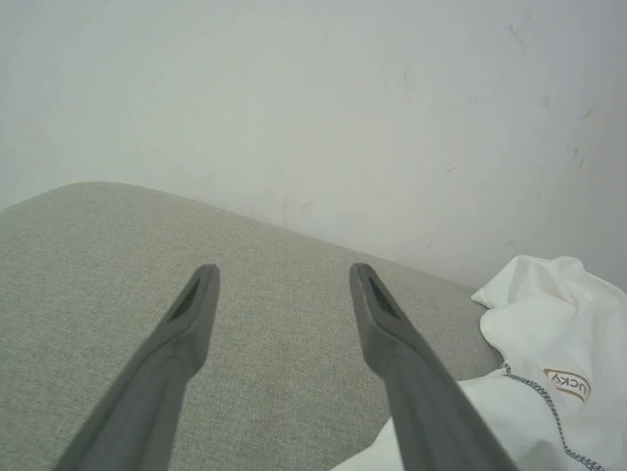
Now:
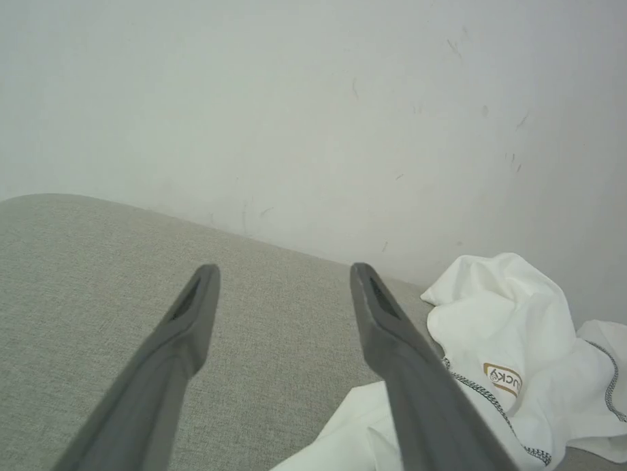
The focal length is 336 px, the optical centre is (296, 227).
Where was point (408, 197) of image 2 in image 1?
[457, 192]
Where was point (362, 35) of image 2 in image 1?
[415, 20]
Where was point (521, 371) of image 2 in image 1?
[587, 376]
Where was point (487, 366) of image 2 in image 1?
[547, 371]
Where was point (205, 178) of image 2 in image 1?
[247, 169]
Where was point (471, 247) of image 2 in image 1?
[522, 247]
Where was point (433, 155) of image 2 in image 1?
[486, 148]
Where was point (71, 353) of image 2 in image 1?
[129, 339]
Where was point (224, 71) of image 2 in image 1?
[270, 61]
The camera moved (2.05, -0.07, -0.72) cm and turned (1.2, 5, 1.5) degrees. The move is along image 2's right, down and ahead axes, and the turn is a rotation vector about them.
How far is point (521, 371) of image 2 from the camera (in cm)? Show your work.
In image 1: (587, 376)
Lens distortion: too large to triangulate
Depth ~ 28.7 cm
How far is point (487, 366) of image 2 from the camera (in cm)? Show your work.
In image 1: (547, 371)
Lens distortion: too large to triangulate
Depth ~ 28.9 cm
